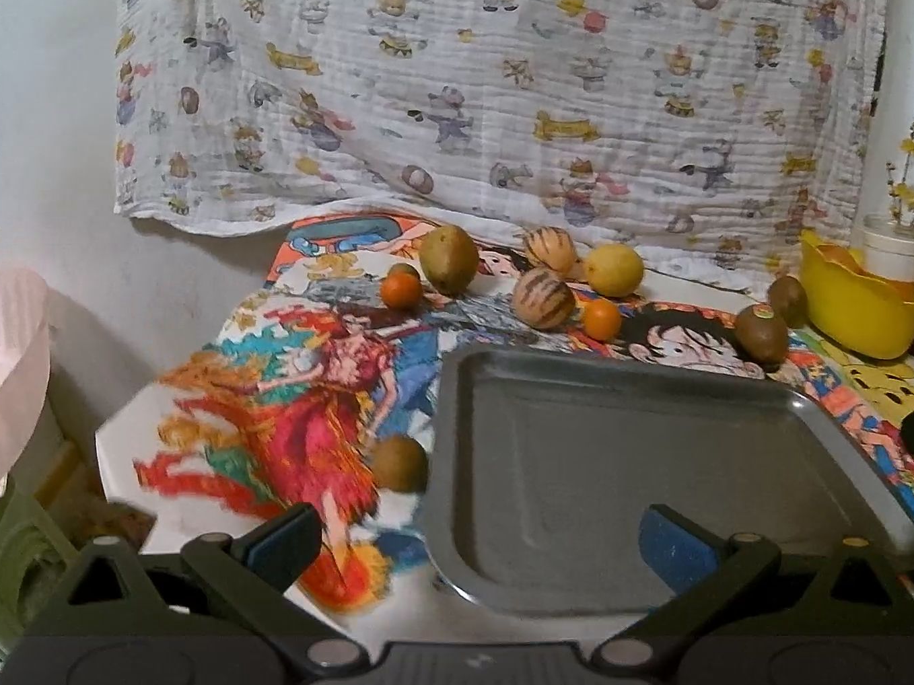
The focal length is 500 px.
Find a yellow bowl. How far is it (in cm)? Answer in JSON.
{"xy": [855, 307], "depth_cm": 44.2}
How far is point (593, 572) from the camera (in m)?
0.209
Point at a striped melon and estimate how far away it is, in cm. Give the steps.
Location: (544, 301)
Opposite edges: (520, 277), (563, 321)
Apparent size = sqrt((563 - 520)^2 + (321 - 277)^2) = 62 px
Actual size: about 4.9 cm
Depth = focal length * actual size / apparent size = 500 * 4.9 / 62 = 39.5 cm
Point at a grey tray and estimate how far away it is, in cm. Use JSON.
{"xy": [552, 459], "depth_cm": 27.1}
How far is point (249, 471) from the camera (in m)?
0.211
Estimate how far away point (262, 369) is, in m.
0.294
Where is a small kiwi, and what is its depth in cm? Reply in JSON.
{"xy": [787, 297], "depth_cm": 49.6}
